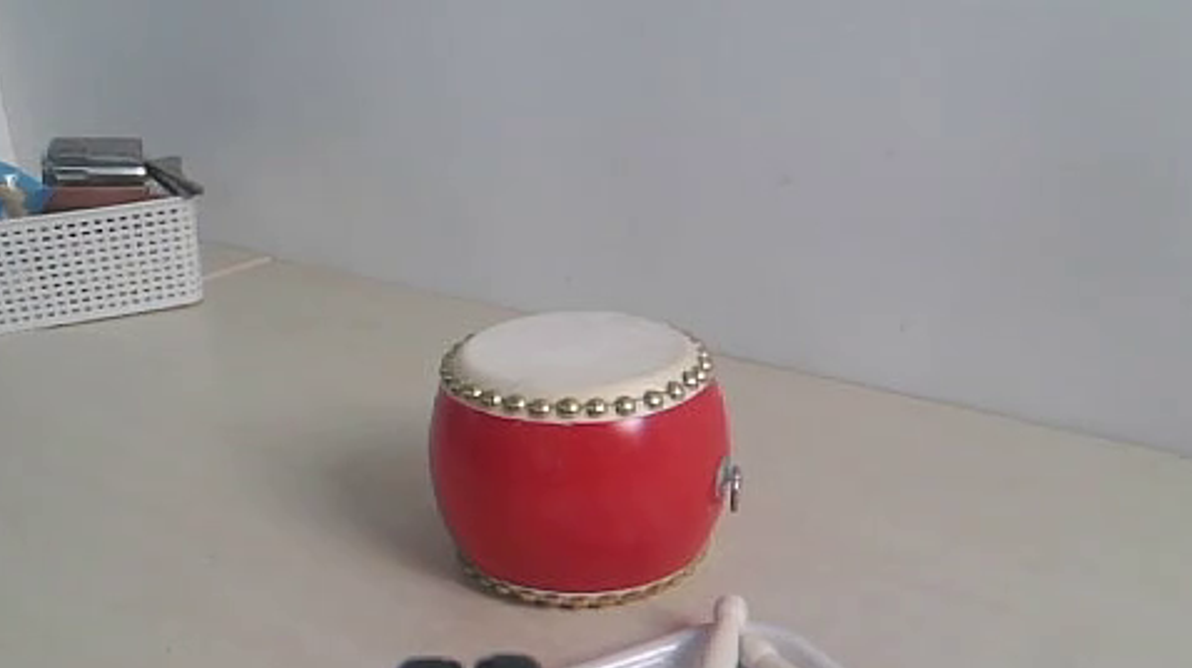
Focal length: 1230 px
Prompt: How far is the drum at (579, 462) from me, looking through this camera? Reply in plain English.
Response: 51.4 centimetres, roughly.

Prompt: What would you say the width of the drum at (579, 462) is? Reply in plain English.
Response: Maybe 13.4 centimetres.

